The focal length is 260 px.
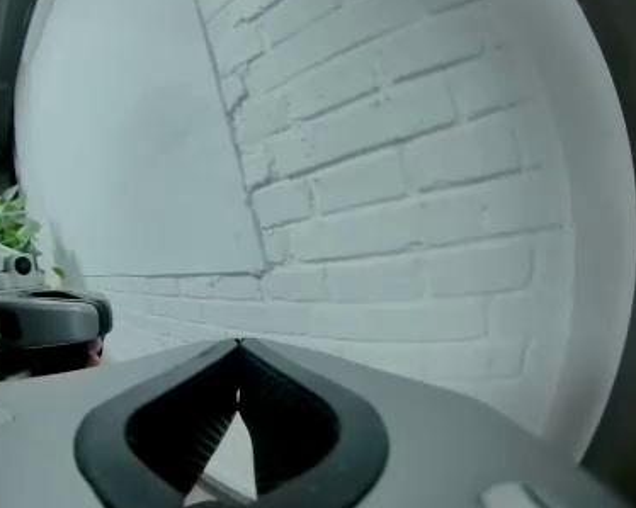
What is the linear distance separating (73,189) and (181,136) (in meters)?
0.722

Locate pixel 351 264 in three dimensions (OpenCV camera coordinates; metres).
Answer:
(0.043, 0.013, 0.340)

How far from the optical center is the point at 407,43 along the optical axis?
0.767 ft

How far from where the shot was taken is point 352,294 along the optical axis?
350 mm

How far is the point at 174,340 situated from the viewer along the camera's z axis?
0.580 m

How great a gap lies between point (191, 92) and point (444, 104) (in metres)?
0.396

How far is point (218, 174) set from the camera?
0.384 meters

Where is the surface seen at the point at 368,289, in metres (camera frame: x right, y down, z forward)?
(0.064, 0.046, 0.339)

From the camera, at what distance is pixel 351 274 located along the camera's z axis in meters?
0.343

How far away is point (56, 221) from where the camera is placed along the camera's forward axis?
85.2 cm

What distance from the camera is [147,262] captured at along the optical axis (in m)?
0.543

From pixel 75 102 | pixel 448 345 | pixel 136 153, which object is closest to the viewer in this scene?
pixel 448 345

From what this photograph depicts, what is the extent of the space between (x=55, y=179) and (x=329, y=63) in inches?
52.16

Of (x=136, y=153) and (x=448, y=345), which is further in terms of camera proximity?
(x=136, y=153)

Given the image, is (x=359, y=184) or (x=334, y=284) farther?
(x=334, y=284)

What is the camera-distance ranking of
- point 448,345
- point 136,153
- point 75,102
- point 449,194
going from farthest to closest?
1. point 75,102
2. point 136,153
3. point 448,345
4. point 449,194

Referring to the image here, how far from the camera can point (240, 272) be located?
0.421 m

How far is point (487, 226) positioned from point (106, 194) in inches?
33.57

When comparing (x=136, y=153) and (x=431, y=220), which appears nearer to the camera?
(x=431, y=220)

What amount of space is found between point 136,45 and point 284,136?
482mm

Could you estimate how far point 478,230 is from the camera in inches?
10.59

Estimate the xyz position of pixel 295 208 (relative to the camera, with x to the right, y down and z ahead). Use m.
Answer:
(-0.030, -0.063, 0.348)

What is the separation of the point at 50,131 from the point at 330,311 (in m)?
1.458
